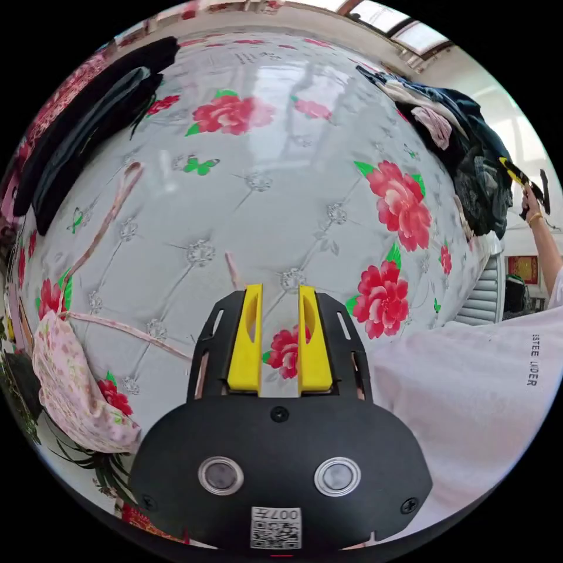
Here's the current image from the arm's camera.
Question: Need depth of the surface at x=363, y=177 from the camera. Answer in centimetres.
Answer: It's roughly 29.9 cm from the lens.

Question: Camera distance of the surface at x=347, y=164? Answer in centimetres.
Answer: Somewhere near 29.0 cm.

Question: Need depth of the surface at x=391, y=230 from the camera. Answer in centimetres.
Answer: Estimated at 31.3 cm.

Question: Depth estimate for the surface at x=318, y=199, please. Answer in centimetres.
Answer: That's 27.3 cm.

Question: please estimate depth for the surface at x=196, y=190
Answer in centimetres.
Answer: Its depth is about 22.7 cm.

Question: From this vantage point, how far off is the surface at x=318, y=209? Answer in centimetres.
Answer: The surface at x=318, y=209 sits about 27.3 cm away.

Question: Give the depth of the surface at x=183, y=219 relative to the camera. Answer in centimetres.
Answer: Estimated at 22.4 cm.

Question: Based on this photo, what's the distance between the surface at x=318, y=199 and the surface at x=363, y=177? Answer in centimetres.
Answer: 14.9 cm

